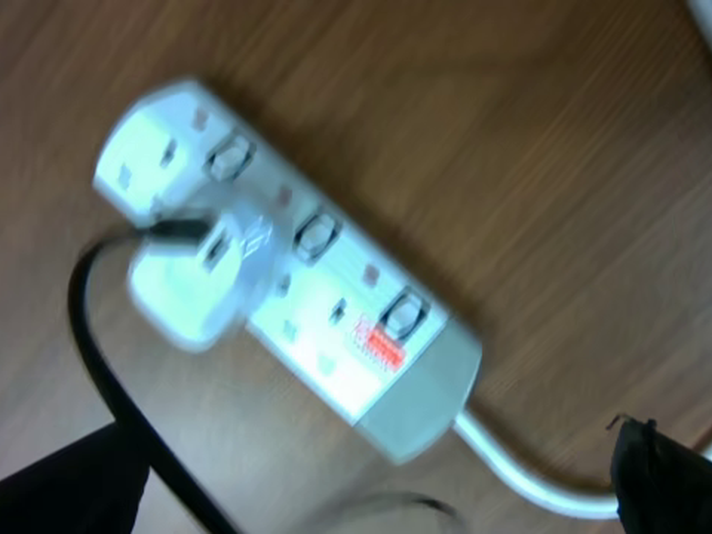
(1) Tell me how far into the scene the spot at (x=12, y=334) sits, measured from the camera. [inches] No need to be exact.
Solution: That's 11 in.
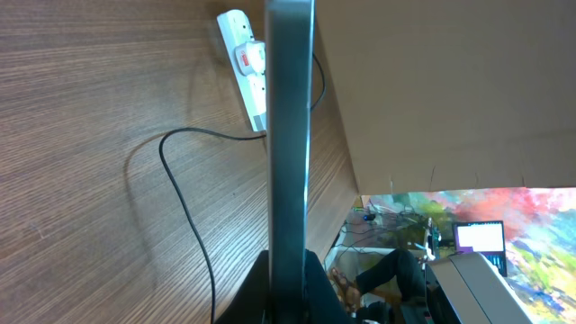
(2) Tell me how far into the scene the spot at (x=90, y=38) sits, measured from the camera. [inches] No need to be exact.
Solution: That's 12 in.
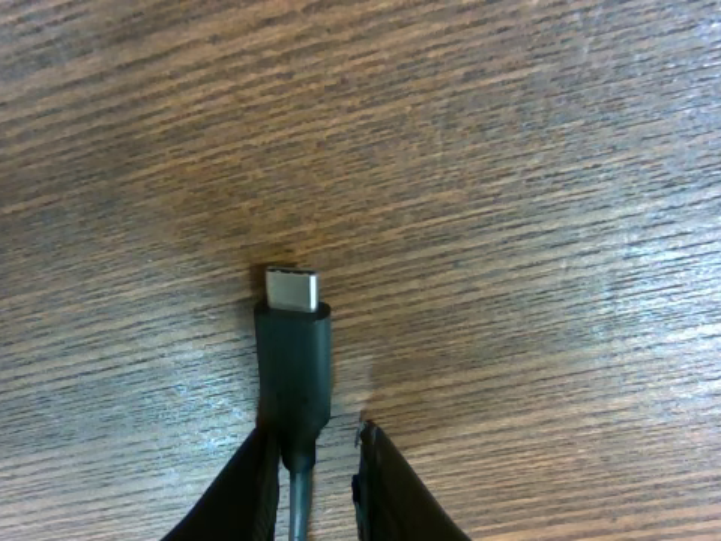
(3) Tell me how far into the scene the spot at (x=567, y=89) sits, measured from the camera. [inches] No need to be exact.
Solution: That's 3 in.
